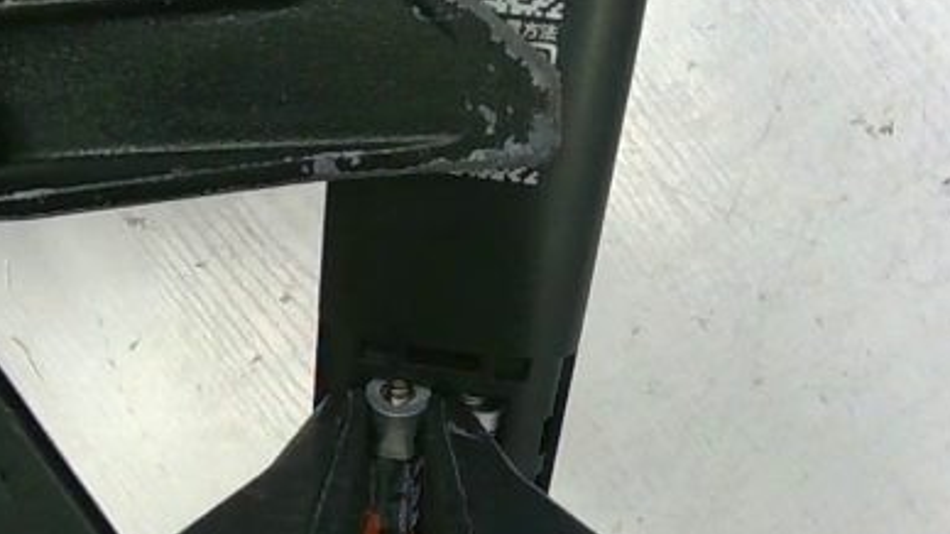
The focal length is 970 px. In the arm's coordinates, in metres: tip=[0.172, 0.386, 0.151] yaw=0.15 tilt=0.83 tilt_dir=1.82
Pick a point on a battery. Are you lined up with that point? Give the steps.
Battery: pixel (392, 518)
Going straight down, the gripper lands at: (392, 417)
Gap right in the picture ≈ -0.001 m
Gap up in the picture ≈ -0.017 m
Picture right, in the arm's axes = (cos(yaw), sin(yaw)) = (cos(0.15), sin(0.15)) = (0.989, 0.149)
Picture up, in the arm's axes = (-sin(yaw), cos(yaw)) = (-0.149, 0.989)
Move = gap right · picture right + gap up · picture up = -0.001 · (0.989, 0.149) + (-0.017) · (-0.149, 0.989) = (0.002, -0.017) m
Target = tip + move = (0.172, 0.386) + (0.002, -0.017) = (0.174, 0.369) m
Distance to move = √(0.002² + (-0.017)²) = 0.017 m
Lined up (within 0.02 m)? 0.017 < 0.02, so yes
